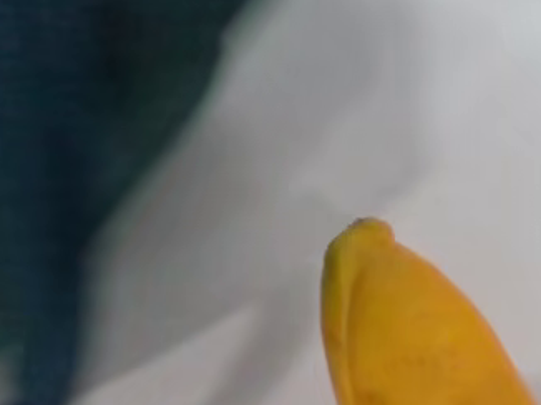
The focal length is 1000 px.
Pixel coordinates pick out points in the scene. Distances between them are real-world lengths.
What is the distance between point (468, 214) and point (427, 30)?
63mm

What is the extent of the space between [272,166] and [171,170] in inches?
1.14

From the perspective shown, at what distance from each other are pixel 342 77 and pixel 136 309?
9.2cm

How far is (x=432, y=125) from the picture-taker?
0.938 ft

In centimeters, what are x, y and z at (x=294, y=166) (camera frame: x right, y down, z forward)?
(0.7, -1.0, 28.5)

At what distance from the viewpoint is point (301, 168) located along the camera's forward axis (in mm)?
285

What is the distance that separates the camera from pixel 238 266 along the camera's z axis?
10.63 inches

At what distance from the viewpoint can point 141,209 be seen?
0.922 ft

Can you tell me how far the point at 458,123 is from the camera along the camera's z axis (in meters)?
0.28

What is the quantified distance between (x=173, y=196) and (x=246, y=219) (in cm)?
2.2

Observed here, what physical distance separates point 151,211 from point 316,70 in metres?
0.07

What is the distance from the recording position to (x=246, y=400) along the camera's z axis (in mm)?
253

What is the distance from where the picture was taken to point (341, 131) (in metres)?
0.29

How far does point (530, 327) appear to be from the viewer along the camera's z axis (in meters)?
0.25

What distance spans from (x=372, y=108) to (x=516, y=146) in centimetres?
4.3

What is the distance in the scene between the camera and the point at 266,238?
0.898 feet

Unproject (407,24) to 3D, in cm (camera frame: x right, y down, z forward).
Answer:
(4.1, -5.4, 30.3)

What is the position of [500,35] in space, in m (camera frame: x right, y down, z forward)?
(0.067, -0.049, 0.295)
